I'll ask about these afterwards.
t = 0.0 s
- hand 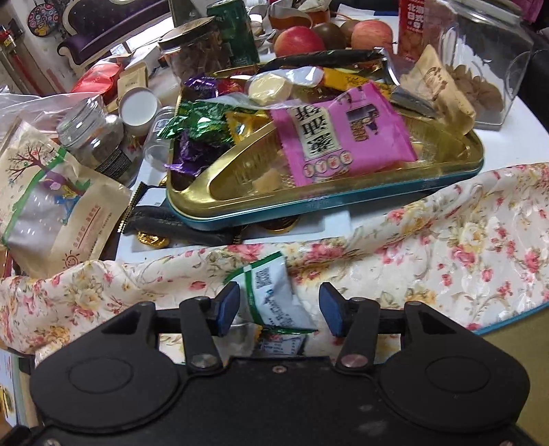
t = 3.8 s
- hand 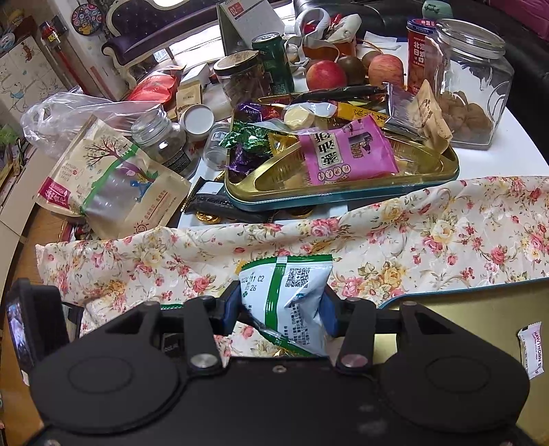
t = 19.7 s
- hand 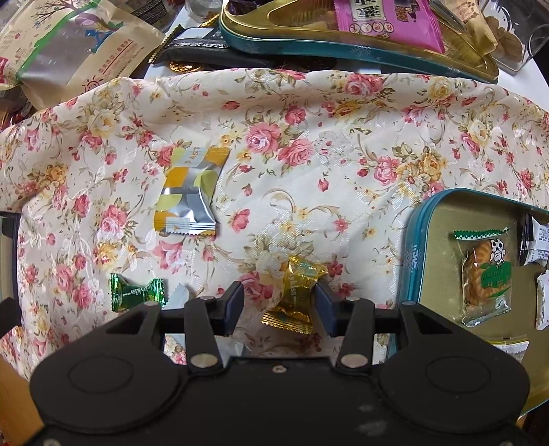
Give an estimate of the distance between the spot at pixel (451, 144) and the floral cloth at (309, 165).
137 mm
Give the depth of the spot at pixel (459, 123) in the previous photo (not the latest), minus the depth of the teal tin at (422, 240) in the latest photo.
143 mm
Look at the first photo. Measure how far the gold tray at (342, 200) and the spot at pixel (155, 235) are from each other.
170 mm
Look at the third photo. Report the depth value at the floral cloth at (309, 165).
191 mm
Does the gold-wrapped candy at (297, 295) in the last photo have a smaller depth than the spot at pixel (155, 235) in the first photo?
yes
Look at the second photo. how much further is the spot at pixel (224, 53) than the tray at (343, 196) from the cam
137 mm
